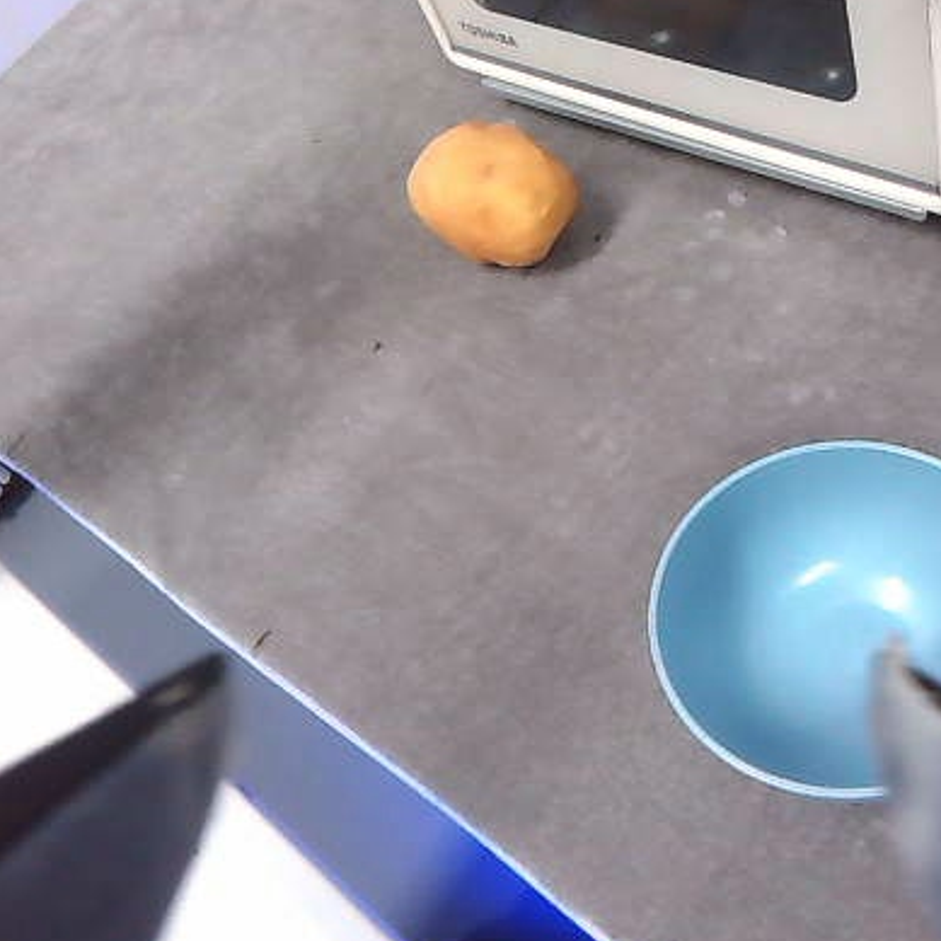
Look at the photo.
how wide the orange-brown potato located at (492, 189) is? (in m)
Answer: 0.081
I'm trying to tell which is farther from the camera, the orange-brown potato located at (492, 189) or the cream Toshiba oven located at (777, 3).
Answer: orange-brown potato
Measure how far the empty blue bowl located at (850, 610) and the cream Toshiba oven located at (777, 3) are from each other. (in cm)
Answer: 22.8
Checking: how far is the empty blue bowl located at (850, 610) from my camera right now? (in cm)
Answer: 39.7
